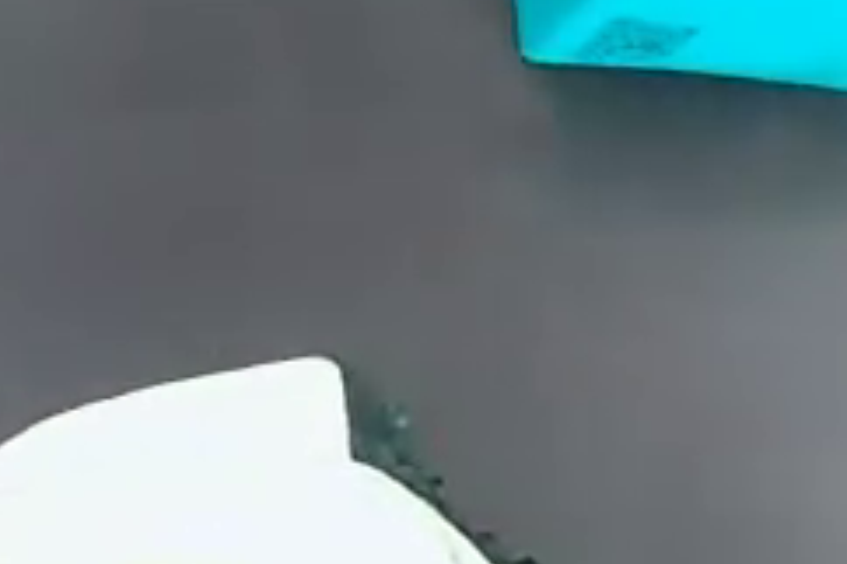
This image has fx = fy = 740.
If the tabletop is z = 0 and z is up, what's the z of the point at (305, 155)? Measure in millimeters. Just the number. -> 0
